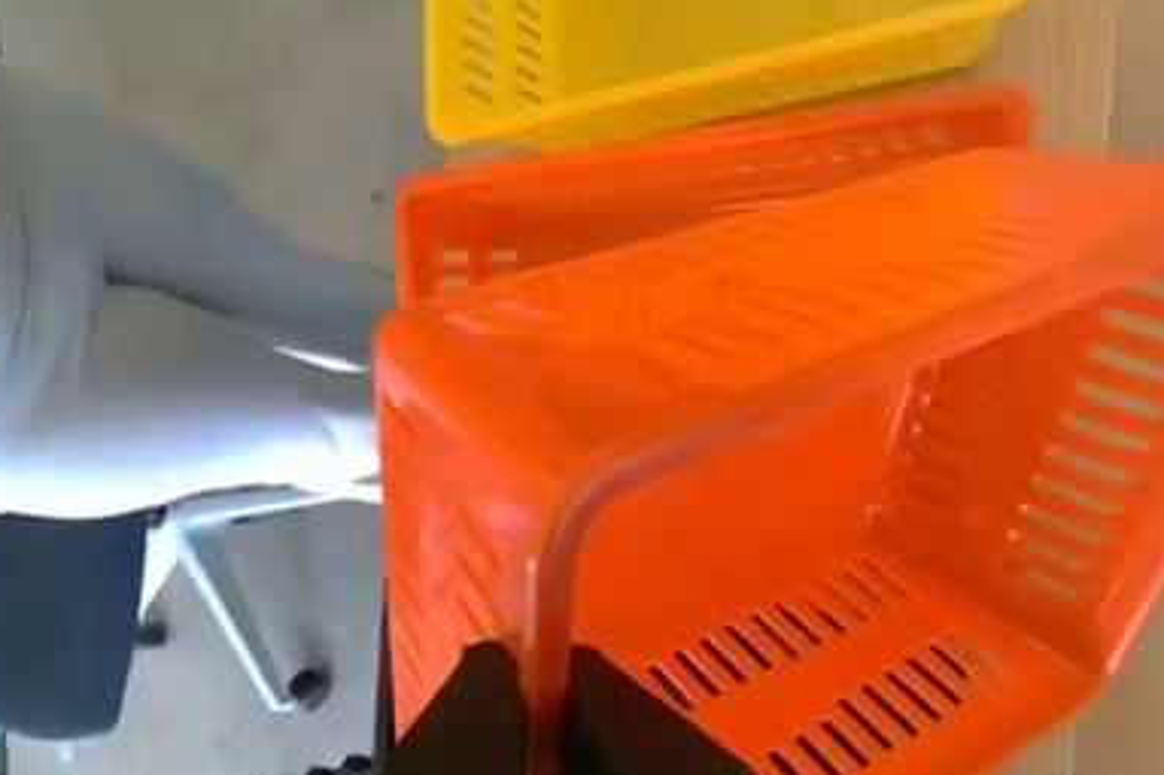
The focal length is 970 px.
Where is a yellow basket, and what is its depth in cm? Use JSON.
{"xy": [575, 56], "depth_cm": 32.6}
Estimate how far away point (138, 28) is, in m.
1.681
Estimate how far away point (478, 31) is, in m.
0.305
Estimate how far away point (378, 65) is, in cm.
139.5
